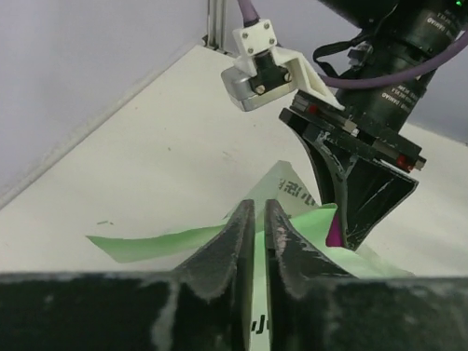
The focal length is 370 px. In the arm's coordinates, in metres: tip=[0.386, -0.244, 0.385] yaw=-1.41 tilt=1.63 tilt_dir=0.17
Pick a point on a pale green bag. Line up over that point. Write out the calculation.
Pale green bag: at (319, 218)
Spot straight below the gripper: below the picture
Offset right in the picture ~ 0.054 m
Offset up in the picture ~ 0.071 m
Picture right, in the arm's axes = (cos(yaw), sin(yaw)) = (cos(-1.41), sin(-1.41)) = (0.160, -0.987)
Picture up, in the arm's axes = (-sin(yaw), cos(yaw)) = (0.987, 0.160)
Move = offset right * picture right + offset up * picture up = 0.054 * (0.160, -0.987) + 0.071 * (0.987, 0.160) = (0.079, -0.042) m
Goal = tip + move = (0.386, -0.244) + (0.079, -0.042) = (0.465, -0.286) m
Length of the move = sqrt(0.079**2 + (-0.042)**2) = 0.089 m
Lined up before moving (within 0.02 m)? 0.089 >= 0.02, so no
